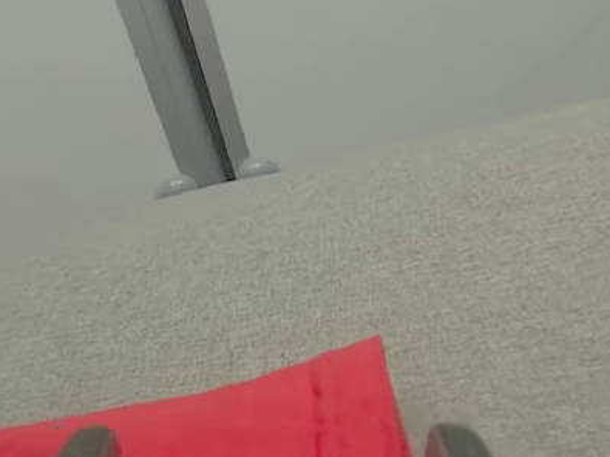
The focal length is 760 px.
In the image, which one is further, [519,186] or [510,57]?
[510,57]

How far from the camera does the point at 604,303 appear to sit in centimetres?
20.5

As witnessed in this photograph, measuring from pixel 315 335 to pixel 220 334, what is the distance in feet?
0.104

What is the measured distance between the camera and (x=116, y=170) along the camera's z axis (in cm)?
68.2

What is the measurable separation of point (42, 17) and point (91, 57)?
46 millimetres

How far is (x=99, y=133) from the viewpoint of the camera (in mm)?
665

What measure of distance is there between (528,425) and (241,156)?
1.722 ft

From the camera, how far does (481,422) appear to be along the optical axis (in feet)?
0.572

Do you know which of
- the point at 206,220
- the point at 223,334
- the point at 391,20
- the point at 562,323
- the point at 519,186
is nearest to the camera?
the point at 562,323

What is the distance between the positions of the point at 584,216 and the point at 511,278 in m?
0.040

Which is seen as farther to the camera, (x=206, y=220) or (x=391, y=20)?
(x=391, y=20)

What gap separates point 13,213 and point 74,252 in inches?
16.29

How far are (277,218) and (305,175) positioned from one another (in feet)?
0.163

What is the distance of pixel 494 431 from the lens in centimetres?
17.1

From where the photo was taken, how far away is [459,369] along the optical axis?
0.632 ft

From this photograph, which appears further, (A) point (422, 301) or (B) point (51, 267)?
(B) point (51, 267)

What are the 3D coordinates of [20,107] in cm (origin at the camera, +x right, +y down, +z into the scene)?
(-23.8, -10.0, 65.4)

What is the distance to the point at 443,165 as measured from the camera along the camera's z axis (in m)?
0.317

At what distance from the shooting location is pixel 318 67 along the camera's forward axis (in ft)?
2.097

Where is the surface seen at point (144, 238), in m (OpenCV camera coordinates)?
(-0.066, 0.004, 0.315)

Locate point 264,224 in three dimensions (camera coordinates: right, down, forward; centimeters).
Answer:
(-1.6, -0.1, 30.1)

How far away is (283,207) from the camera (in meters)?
0.314

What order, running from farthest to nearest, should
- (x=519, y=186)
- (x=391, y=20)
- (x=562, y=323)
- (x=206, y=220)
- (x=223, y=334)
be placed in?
(x=391, y=20)
(x=206, y=220)
(x=519, y=186)
(x=223, y=334)
(x=562, y=323)
